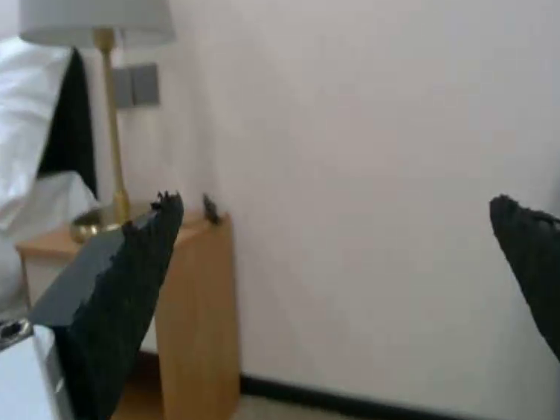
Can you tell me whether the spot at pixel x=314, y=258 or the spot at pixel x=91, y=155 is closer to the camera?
The spot at pixel x=314, y=258.
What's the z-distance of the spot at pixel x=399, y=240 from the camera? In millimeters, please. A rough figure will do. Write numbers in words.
Nine hundred eleven millimetres.
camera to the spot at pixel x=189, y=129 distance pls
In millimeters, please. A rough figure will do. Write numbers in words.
One thousand ninety-eight millimetres.
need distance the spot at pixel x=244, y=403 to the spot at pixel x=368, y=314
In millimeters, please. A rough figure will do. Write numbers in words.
Four hundred forty millimetres.
